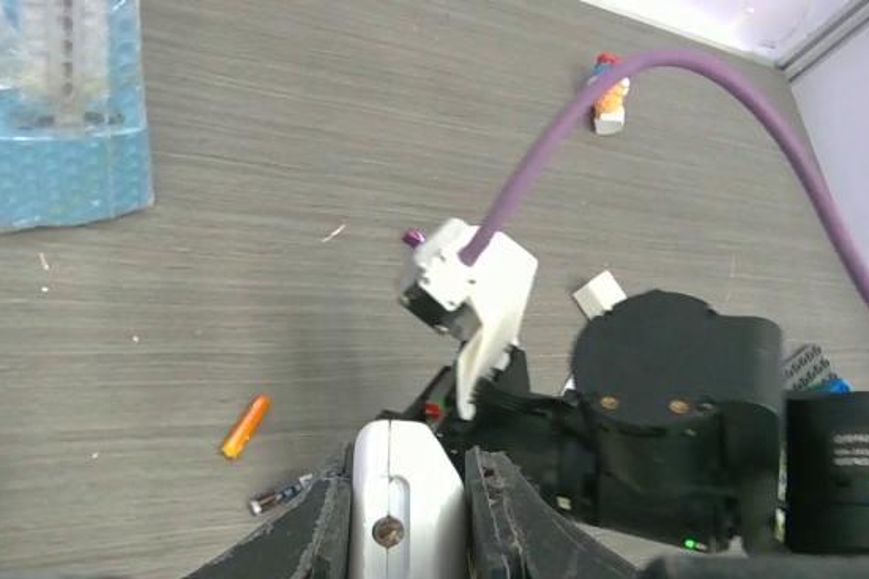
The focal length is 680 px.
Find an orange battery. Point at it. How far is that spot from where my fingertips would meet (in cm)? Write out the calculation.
Where the fingertips would meet: at (423, 464), depth: about 14.9 cm
Orange battery: at (254, 414), depth: about 41.1 cm
Ahead = object depth - fingertip depth = 41.1 - 14.9 = 26.2 cm
Right of the fingertips: about -10.8 cm
Down from the fingertips: about 0.2 cm
Total distance = sqrt(ahead^2 + right^2 + down^2) = sqrt(26.2^2 + (-10.8)^2 + 0.2^2) = 28.3 cm
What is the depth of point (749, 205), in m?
0.755
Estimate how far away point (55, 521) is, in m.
0.353
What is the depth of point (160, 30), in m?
0.482
